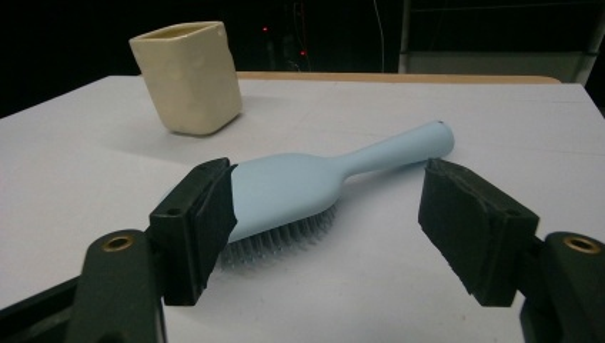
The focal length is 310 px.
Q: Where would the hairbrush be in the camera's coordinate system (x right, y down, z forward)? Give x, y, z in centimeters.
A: 0.7, 0.8, 19.3
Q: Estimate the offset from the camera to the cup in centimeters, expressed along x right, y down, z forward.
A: -11.3, -9.3, 30.5
